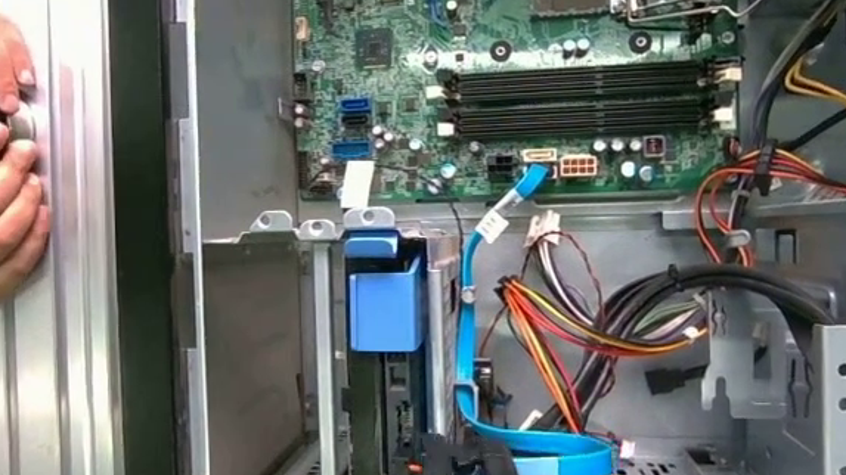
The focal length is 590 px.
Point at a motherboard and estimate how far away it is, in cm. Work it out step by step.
Pixel: (479, 39)
Endpoints: (294, 39), (738, 39)
Span in pixels = 738 - 294 = 444 px
Real span ≈ 24.6 cm
Distance from the camera = focal length · real span / span in pixels = 590 · 24.6 / 444 = 32.7 cm
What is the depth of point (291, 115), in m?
0.344
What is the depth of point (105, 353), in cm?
39.0
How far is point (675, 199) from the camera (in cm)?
32.4
